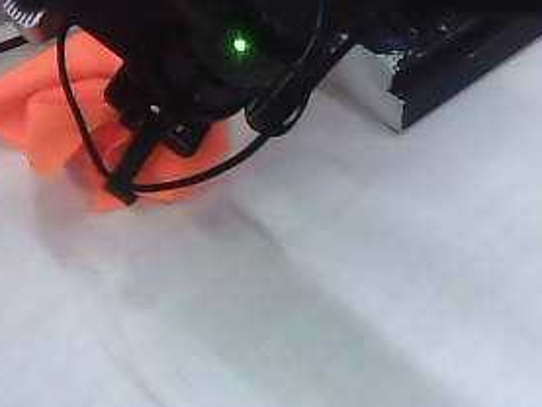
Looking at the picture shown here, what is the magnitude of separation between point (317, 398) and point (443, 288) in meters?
0.109

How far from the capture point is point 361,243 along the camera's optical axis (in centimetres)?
55.5

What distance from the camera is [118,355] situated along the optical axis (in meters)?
0.503

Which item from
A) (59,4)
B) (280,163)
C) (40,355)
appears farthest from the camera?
(280,163)

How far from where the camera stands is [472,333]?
1.683ft

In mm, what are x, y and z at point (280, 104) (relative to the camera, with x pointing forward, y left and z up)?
(435, -5, 47)

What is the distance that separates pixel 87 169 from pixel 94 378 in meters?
0.152

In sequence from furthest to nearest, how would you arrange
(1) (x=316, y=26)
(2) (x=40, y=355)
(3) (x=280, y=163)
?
(3) (x=280, y=163), (2) (x=40, y=355), (1) (x=316, y=26)

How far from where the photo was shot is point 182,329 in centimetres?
51.4

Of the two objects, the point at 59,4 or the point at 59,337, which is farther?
the point at 59,337

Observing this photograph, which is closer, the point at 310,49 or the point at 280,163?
the point at 310,49

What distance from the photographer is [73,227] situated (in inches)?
22.00

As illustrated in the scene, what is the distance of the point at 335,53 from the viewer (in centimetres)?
41.3

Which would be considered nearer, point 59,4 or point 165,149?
point 59,4

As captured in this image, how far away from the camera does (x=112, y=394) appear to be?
0.487 metres

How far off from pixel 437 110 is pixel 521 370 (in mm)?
213

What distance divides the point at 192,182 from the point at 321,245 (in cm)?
8.9

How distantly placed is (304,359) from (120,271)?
0.124 meters

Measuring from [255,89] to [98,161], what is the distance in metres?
0.120

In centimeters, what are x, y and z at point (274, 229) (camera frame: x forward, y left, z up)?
(56.1, -0.2, -1.7)

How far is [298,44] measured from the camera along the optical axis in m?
0.412

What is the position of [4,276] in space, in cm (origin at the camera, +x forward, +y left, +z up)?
(53.6, 15.4, -4.4)

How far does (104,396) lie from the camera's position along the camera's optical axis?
1.596ft
